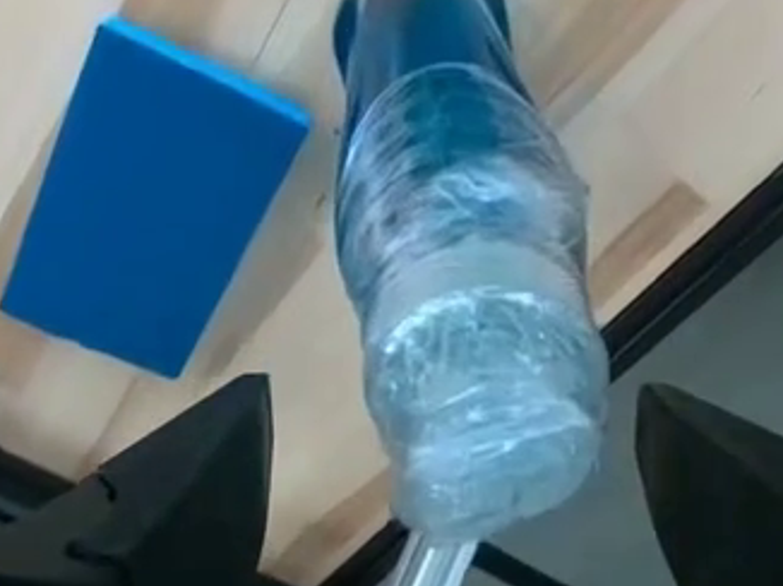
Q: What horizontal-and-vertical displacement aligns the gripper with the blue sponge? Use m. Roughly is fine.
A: left by 0.07 meters, up by 0.02 meters
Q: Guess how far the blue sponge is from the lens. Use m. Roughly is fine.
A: 0.23 meters
